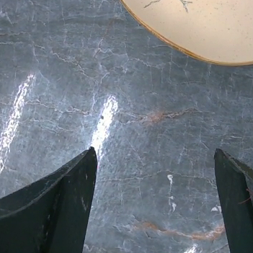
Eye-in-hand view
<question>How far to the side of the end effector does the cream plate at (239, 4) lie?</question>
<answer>Best guess: 6.9 cm to the right.</answer>
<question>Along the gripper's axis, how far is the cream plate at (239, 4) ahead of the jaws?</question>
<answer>About 13.9 cm, forward only.</answer>
